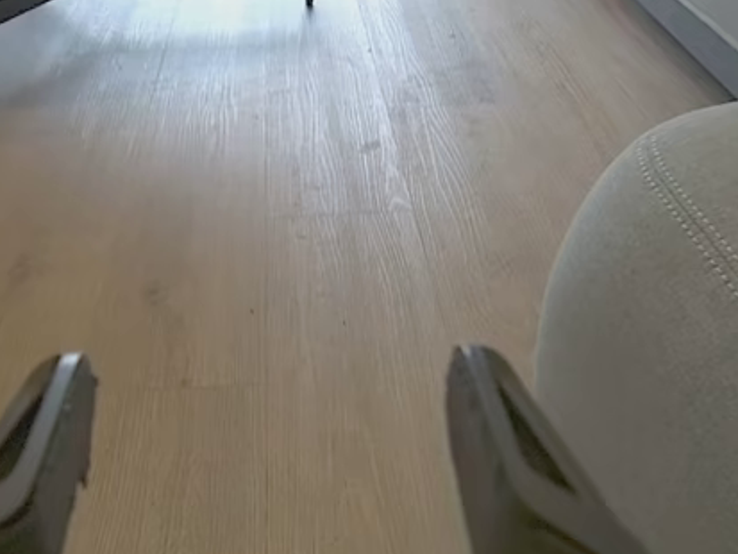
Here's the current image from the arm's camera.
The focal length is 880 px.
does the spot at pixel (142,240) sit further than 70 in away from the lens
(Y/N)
N
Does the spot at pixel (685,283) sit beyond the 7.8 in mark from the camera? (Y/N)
Y
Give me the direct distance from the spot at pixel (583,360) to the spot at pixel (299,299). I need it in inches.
about 18.6 in
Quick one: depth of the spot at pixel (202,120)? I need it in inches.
about 49.8 in
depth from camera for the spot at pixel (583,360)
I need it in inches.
about 19.2 in
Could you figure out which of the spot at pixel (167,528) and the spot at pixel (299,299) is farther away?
the spot at pixel (299,299)
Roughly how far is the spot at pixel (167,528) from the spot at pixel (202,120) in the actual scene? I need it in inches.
about 28.3 in
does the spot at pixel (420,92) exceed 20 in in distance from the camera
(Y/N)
Y
